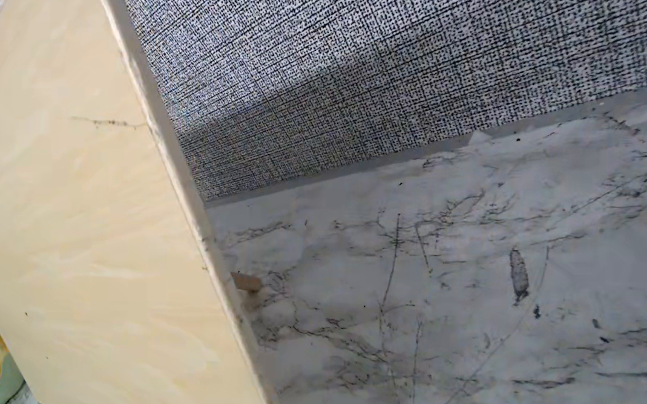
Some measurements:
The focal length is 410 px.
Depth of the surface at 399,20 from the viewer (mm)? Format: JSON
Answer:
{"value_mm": 422}
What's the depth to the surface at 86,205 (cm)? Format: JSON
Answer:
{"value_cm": 17.6}
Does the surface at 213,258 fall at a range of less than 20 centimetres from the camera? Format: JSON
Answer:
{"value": true}
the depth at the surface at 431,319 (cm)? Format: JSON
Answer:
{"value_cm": 33.7}
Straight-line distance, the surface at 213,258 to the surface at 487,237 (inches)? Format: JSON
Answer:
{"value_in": 10.8}
